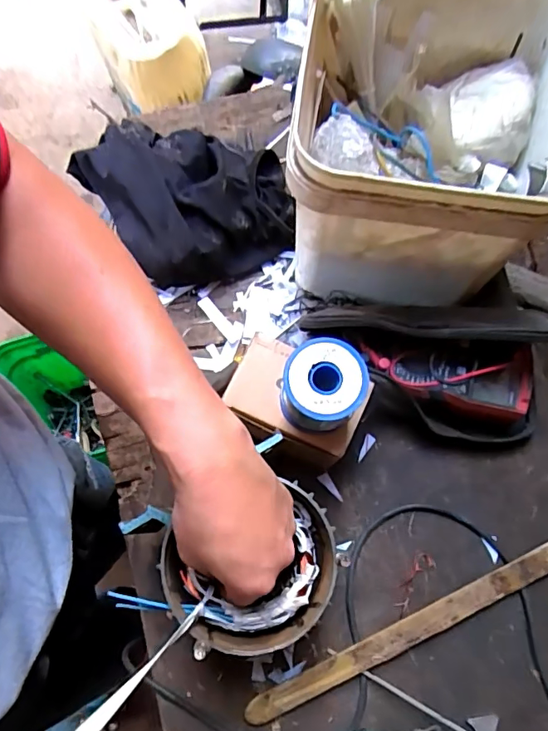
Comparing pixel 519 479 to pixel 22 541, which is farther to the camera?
pixel 519 479

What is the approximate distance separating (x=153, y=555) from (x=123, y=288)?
0.908ft

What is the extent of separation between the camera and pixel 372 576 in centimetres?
44.9

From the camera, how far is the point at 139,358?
27.3 centimetres

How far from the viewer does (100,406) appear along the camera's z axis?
467 millimetres

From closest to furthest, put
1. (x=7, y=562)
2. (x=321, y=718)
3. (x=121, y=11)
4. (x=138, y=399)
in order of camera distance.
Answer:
(x=138, y=399)
(x=7, y=562)
(x=321, y=718)
(x=121, y=11)

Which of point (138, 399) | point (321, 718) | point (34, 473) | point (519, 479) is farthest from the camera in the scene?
point (519, 479)

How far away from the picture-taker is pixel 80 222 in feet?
0.942

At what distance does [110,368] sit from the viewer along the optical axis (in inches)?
10.74

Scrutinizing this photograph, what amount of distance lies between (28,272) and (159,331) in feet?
0.242

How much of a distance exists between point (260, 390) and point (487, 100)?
30.8 cm

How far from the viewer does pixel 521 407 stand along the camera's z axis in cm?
44.1

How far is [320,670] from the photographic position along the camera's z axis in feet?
1.350

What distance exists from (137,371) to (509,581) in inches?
15.31

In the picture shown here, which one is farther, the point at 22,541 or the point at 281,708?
the point at 281,708

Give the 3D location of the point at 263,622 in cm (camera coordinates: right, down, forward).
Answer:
(-0.8, 19.0, 33.3)

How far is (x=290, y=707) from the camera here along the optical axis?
0.402 meters

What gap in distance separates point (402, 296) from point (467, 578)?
11.05 inches

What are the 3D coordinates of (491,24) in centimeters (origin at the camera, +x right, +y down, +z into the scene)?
(17.2, -26.4, 42.4)

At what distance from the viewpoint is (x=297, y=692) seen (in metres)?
0.404

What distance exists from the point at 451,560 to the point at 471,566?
0.019 metres

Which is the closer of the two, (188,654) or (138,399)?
(138,399)

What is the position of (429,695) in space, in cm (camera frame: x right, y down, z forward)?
(14.4, 30.7, 41.2)
